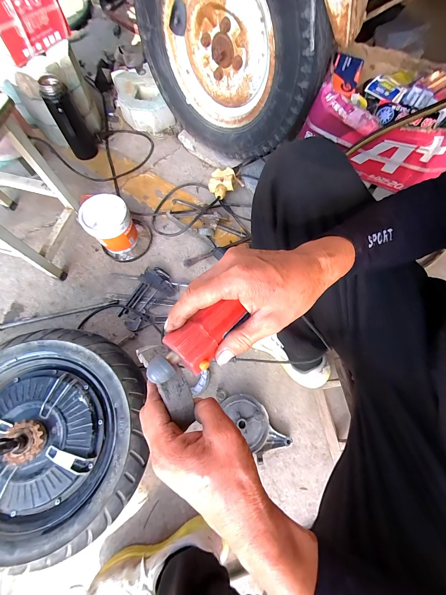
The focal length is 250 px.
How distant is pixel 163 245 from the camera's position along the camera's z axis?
0.764 m

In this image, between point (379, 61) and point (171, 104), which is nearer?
point (379, 61)

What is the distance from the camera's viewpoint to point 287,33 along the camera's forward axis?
1.721 feet

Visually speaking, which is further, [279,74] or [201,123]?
[201,123]

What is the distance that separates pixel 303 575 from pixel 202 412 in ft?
0.420

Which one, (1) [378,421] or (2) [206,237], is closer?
(1) [378,421]

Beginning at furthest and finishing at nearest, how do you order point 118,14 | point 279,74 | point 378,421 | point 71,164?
point 118,14
point 71,164
point 279,74
point 378,421

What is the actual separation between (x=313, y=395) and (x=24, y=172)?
1.072 metres

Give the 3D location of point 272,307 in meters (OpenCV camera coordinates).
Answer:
(0.044, 0.009, 0.218)

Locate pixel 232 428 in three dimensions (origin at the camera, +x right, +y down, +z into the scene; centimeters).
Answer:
(0.8, 11.1, 21.2)

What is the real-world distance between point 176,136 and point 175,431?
0.986 m

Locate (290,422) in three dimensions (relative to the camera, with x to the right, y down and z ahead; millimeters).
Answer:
(165, 304, 608)

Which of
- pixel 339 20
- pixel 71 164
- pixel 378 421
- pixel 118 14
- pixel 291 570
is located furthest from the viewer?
pixel 118 14

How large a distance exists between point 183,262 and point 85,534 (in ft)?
1.984

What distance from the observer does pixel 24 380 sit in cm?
45.1

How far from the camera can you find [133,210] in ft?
2.622

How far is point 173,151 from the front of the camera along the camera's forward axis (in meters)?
0.891

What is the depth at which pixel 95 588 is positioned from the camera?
0.460 metres

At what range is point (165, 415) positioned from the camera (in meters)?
0.220

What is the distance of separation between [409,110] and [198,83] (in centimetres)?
57.1

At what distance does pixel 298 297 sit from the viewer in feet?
0.721

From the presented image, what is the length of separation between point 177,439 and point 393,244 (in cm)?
29.6

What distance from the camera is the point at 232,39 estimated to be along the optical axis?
616mm
